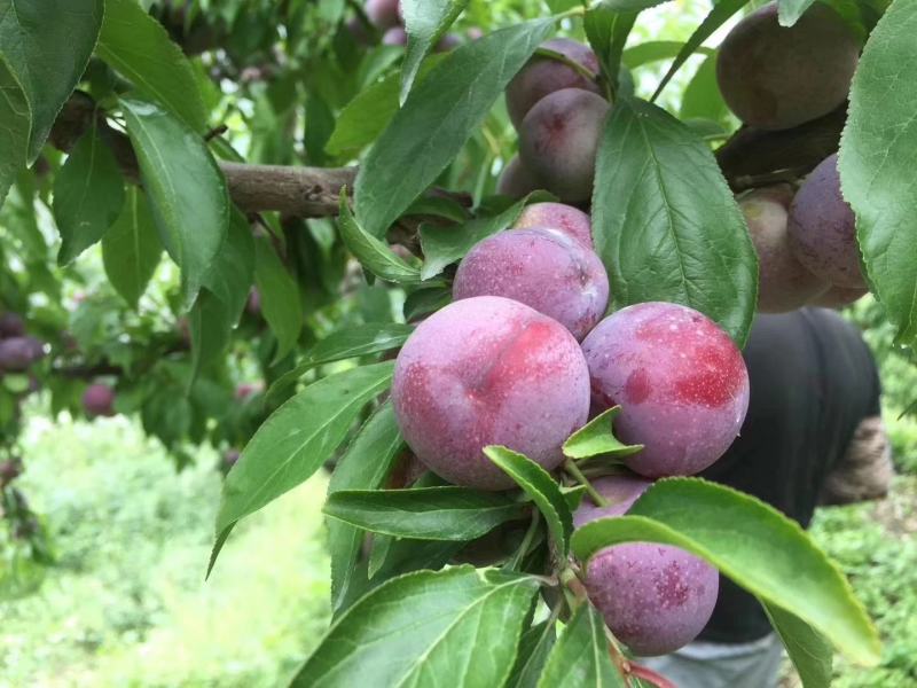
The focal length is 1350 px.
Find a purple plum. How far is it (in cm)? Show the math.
Position in the image: (667, 384)
Edges: (624, 309), (713, 460)
Apparent size = √((713 − 624)² + (460 − 309)²) = 175 px
True size ≈ 5.4 cm
Depth = focal length × true size ÷ apparent size = 1350 × 5.4 ÷ 175 = 41.7 cm
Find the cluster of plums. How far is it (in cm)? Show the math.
Position in the image: (564, 385)
Edges: (471, 251), (712, 609)
Apparent size = √((712 − 471)² + (609 − 251)²) = 432 px
True size ≈ 13.0 cm
Depth = focal length × true size ÷ apparent size = 1350 × 13.0 ÷ 432 = 40.6 cm
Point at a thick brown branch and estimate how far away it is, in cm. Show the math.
Position in the image: (237, 177)
Edges: (54, 124), (336, 202)
Apparent size = √((336 − 54)² + (202 − 124)²) = 293 px
True size ≈ 13.2 cm
Depth = focal length × true size ÷ apparent size = 1350 × 13.2 ÷ 293 = 60.8 cm
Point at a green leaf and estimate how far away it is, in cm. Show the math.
Position in the image: (745, 554)
Edges: (635, 503), (878, 639)
Apparent size = √((878 − 635)² + (639 − 503)²) = 278 px
True size ≈ 6.8 cm
Depth = focal length × true size ÷ apparent size = 1350 × 6.8 ÷ 278 = 33.0 cm
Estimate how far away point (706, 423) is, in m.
0.41
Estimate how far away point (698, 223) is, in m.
0.49
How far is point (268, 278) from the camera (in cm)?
74.6
